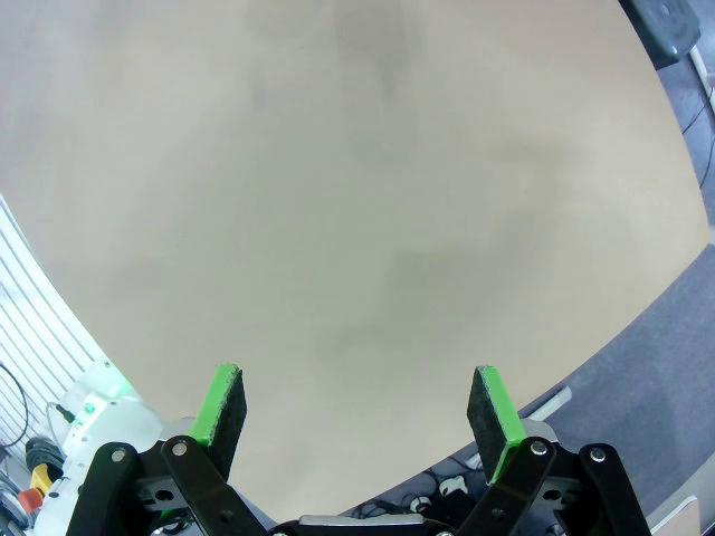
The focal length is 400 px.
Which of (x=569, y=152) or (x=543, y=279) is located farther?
(x=543, y=279)

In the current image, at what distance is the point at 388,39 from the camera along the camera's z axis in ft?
0.898

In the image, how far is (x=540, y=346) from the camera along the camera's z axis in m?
0.354

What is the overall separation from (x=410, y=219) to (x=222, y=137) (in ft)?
0.521

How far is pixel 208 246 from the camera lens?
30.4 cm

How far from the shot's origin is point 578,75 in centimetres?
28.9

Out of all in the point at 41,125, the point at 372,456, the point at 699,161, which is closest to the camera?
the point at 41,125

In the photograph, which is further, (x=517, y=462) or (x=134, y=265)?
(x=134, y=265)

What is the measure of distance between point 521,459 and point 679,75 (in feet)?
5.966

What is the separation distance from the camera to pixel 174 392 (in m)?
0.336

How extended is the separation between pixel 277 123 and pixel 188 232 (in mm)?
110

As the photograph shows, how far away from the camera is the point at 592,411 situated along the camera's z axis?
1.439 m

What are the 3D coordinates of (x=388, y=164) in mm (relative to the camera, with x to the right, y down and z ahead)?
(22, -85, 300)

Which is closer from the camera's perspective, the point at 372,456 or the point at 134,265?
the point at 134,265

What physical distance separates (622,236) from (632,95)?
0.457 feet

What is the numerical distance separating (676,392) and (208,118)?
2148 millimetres

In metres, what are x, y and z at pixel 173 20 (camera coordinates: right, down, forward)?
(-0.148, -0.205, 0.253)

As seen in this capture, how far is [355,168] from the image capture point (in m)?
0.299

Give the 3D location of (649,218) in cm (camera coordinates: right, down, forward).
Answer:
(29.2, -5.8, 33.0)

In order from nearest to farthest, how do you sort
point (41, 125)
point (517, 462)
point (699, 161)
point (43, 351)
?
point (517, 462) → point (41, 125) → point (43, 351) → point (699, 161)

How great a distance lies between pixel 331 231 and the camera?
0.310 metres

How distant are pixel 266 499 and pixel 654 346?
1678mm

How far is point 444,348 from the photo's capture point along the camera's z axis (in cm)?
34.5
